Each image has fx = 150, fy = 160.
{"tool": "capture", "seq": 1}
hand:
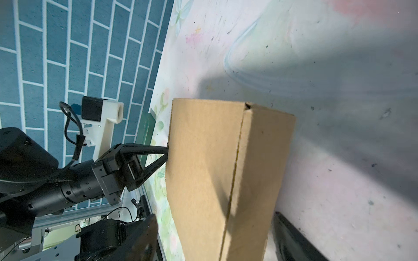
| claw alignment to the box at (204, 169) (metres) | left: 0.006 / up: 0.008 |
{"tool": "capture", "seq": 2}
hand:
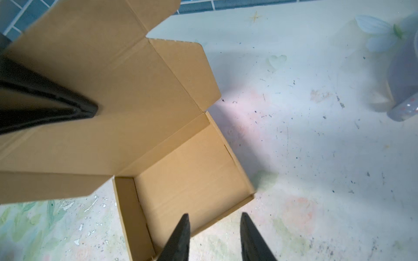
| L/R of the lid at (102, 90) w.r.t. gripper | left |
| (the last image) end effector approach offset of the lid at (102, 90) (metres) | 0.075 |
